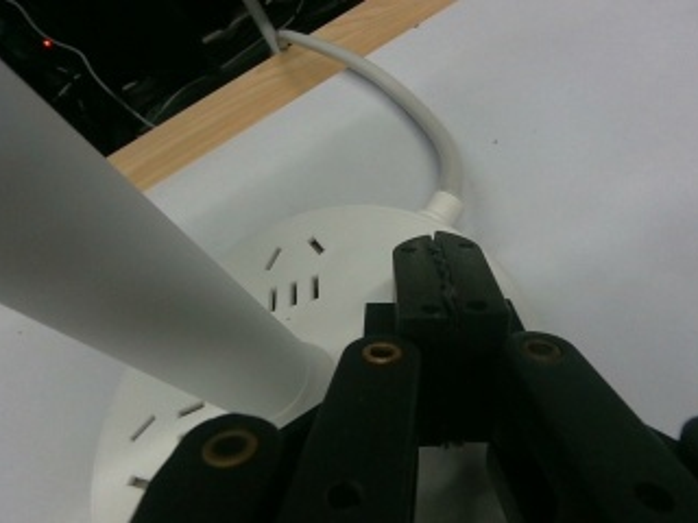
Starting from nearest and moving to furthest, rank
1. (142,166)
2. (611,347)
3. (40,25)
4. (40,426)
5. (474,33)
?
(611,347), (40,426), (474,33), (142,166), (40,25)

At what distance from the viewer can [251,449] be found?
0.057 metres

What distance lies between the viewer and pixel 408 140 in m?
0.193

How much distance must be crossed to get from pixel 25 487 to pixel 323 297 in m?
0.134

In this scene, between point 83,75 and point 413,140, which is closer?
point 413,140

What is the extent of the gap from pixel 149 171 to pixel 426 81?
179 millimetres

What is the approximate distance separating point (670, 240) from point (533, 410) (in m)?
0.099

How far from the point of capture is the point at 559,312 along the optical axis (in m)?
0.129

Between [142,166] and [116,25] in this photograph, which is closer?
[142,166]

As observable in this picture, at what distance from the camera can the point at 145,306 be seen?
7.1 centimetres

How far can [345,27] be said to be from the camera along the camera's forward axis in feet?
0.974

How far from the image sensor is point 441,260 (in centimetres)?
9.2

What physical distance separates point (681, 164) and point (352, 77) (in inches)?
5.99

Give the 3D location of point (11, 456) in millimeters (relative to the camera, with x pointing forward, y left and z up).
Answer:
(183, 123, -72)

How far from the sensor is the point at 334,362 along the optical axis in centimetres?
9.8

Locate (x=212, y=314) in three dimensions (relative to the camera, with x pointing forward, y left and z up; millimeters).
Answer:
(82, 23, -9)

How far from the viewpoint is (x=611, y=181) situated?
14.5 centimetres
